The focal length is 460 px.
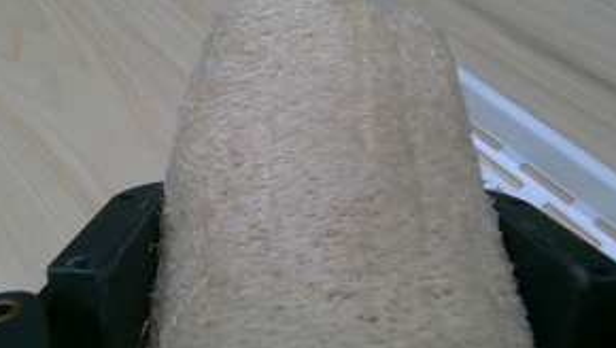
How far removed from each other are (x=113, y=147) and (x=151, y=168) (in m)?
0.02

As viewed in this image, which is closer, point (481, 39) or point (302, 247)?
point (302, 247)

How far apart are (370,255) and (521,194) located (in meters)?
0.15

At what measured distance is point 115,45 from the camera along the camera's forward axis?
214 millimetres

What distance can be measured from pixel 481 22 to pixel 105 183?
7.58 inches

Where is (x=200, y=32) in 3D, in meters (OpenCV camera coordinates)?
(-0.053, -0.069, 0.222)

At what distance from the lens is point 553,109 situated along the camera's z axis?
20.7cm

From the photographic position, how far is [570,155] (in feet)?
0.57

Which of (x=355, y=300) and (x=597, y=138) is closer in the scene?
(x=355, y=300)

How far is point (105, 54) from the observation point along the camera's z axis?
0.21 meters

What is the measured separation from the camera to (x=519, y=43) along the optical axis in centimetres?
23.0

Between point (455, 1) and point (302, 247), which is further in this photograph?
point (455, 1)

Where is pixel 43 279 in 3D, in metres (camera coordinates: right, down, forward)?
(-0.090, 0.036, 0.149)

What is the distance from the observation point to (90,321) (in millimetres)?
62

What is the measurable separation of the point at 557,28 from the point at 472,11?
0.04 m

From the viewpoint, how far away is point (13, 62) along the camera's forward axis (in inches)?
8.06

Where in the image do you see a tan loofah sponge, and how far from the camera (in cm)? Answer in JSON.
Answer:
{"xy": [330, 234], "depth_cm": 5.4}

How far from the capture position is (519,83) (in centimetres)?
21.4
